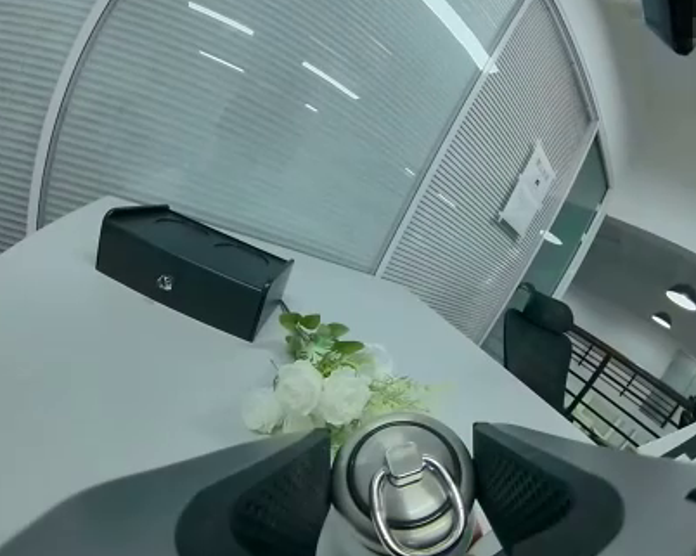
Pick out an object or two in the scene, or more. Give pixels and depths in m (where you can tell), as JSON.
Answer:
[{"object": "silver ring cap", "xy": [400, 491]}, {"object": "black box", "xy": [191, 269], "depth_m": 0.302}]

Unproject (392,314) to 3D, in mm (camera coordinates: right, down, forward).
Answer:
(110, 92, 652)

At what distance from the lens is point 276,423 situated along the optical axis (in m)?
0.204

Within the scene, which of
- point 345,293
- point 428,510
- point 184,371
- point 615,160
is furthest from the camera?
point 615,160

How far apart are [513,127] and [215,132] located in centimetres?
119.5

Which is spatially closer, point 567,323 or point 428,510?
point 428,510

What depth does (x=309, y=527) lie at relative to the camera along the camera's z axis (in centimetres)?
6.3

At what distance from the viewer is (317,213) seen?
84.1cm

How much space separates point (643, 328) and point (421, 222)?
8.952 ft

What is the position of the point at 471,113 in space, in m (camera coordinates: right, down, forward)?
(0.458, -0.668, 0.881)

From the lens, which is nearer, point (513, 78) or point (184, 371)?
point (184, 371)

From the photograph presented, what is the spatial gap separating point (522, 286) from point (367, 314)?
1.545 metres

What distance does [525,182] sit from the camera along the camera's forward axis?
115.0cm

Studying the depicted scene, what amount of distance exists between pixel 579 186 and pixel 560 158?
0.568 m

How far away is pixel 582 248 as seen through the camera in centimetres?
190.1

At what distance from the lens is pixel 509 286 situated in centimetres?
152.6

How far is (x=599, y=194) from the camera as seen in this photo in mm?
1741

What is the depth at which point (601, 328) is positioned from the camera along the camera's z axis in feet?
6.309
